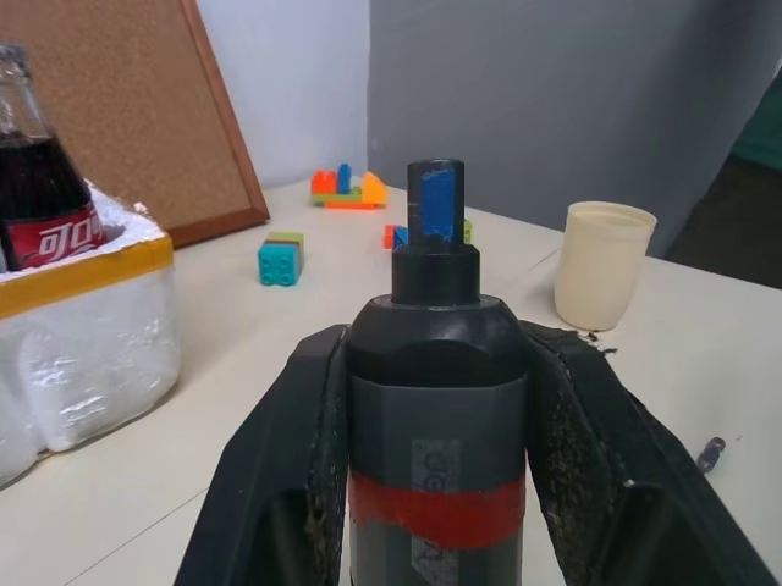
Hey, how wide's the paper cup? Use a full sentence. The real width of the paper cup is roughly 6.5 centimeters.
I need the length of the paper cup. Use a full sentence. The estimated length of the paper cup is 11.3 centimeters.
